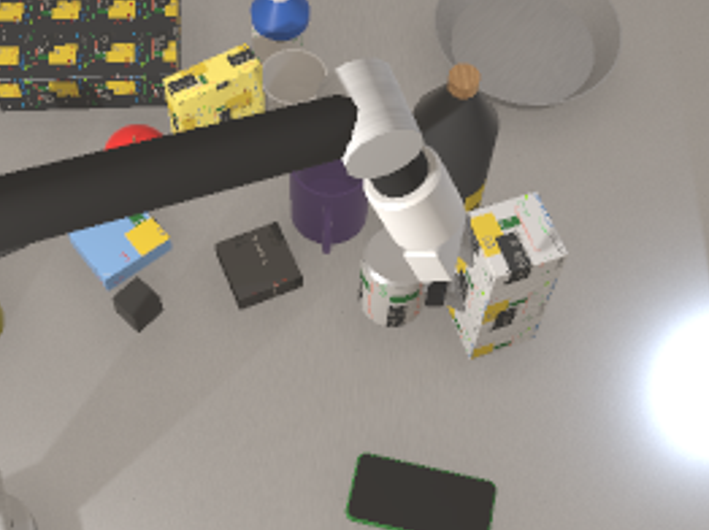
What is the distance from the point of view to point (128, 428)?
1.279 m

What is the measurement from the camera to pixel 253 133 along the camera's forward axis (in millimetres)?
826

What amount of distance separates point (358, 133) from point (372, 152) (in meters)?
0.020

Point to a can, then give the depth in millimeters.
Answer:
[388, 282], 1245 millimeters

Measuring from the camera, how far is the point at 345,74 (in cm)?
87.8

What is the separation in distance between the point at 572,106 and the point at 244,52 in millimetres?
438

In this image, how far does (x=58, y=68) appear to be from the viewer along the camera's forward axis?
1401 millimetres

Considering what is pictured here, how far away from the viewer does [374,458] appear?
1.265 meters

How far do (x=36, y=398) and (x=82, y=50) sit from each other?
1.359 feet

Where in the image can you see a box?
[85,41]

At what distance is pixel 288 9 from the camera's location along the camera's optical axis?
1.378 meters

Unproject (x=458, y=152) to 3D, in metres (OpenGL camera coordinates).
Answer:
(0.102, 0.110, -1.165)

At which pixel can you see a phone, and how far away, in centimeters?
(420, 501), 124.7 centimeters

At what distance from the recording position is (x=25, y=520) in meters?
1.198

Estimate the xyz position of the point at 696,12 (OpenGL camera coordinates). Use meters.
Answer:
(0.455, 0.336, -1.560)

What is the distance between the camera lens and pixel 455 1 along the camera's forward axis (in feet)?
5.004

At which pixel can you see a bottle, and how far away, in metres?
[280,20], 1.381 metres
